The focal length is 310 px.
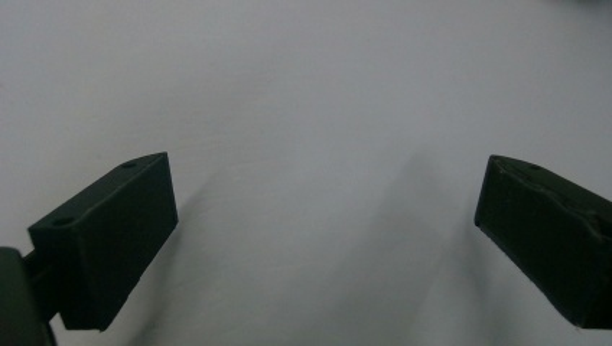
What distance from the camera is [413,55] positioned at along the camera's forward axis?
0.458 feet

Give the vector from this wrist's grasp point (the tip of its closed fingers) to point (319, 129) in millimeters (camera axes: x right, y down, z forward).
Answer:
(-5, -23, 8)

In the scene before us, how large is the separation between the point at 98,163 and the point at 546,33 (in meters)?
0.206

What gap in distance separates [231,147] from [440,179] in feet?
0.254

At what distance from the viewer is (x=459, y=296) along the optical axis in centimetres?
9.7

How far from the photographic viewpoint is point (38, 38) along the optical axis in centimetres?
13.0

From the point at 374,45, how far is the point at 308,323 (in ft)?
0.384

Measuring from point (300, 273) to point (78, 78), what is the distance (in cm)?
11.5

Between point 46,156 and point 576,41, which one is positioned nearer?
point 46,156

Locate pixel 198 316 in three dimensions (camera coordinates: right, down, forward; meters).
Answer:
(-0.031, 0.042, 0.090)

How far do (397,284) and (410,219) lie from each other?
0.022 meters

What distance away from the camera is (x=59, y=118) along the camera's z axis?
0.115 m

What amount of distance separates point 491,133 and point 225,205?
107mm

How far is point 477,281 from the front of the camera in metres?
0.099

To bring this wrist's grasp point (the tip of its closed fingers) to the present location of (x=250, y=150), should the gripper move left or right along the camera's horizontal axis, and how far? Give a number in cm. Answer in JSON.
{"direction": "left", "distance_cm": 3.0}

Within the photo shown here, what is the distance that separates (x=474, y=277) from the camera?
10.0 cm

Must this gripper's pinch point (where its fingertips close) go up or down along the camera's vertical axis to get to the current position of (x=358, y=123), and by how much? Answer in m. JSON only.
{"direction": "up", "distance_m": 0.026}

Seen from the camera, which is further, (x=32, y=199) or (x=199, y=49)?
(x=199, y=49)

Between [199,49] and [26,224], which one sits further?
[199,49]

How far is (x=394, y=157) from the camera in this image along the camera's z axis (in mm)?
117

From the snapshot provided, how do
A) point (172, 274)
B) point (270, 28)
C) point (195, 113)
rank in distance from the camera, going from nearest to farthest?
point (172, 274) → point (195, 113) → point (270, 28)

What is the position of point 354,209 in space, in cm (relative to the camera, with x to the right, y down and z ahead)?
(1.7, 1.3, 10.7)

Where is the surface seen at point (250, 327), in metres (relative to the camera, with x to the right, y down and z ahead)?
(-0.016, 0.045, 0.089)

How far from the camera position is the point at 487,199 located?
88mm

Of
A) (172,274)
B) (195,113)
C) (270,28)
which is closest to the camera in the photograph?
(172,274)

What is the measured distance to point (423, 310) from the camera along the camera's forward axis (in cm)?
9.4

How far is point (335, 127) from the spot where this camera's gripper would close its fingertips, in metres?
0.025
